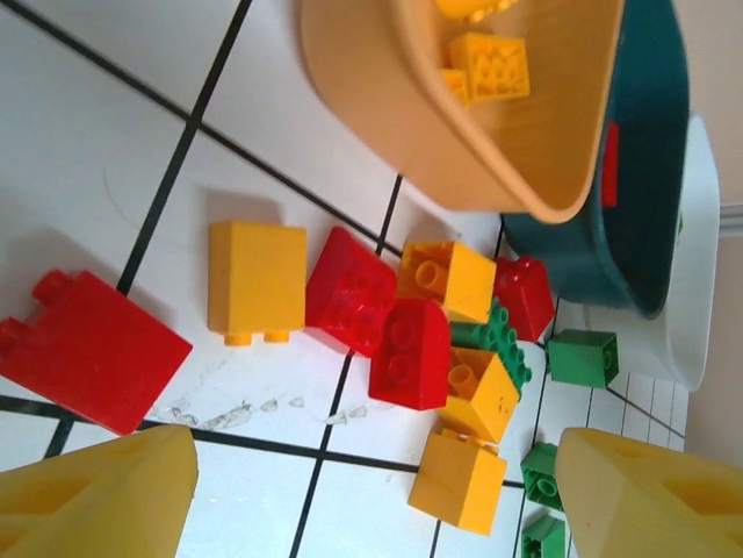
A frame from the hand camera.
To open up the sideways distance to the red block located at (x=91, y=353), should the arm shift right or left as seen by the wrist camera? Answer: Right.
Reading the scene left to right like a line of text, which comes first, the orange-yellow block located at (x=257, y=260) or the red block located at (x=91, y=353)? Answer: The red block.
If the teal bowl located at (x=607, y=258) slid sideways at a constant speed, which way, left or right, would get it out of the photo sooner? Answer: Right.
